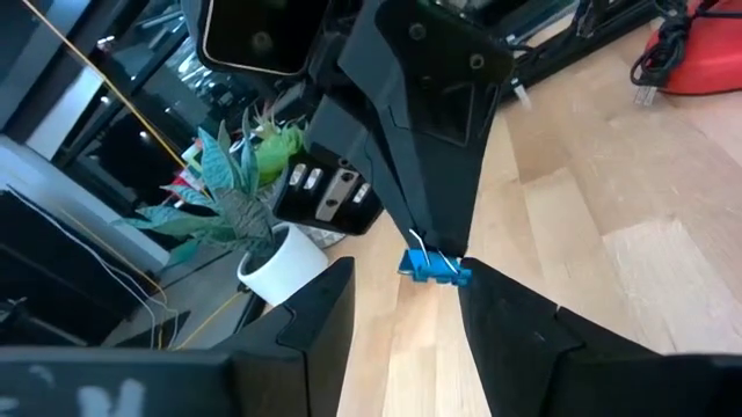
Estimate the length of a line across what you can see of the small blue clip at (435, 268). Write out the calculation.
Actual size ≈ 1.7 cm
Edges: (406, 251), (462, 285)
Size in pixels = √((462 - 406)² + (285 - 251)²) = 66 px
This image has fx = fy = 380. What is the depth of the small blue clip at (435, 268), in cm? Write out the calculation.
Depth = focal length · actual size / size in pixels = 380 · 1.7 / 66 = 9.8 cm
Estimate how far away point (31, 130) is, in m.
3.664
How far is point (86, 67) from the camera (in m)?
3.258
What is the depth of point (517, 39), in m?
0.607
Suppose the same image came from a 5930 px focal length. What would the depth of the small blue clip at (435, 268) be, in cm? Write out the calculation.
Depth = focal length · actual size / size in pixels = 5930 · 1.7 / 66 = 152.7 cm
